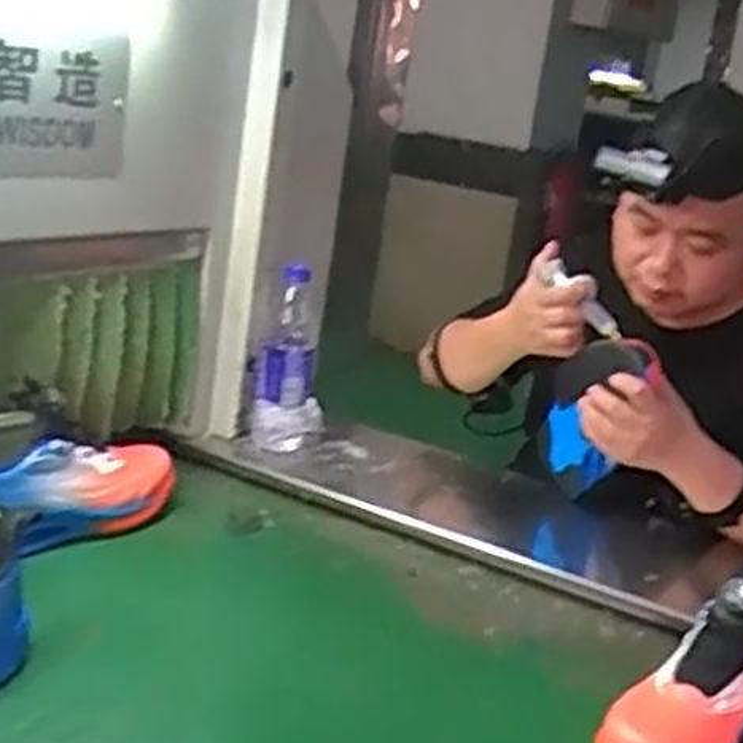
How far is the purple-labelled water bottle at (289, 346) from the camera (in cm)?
131.8
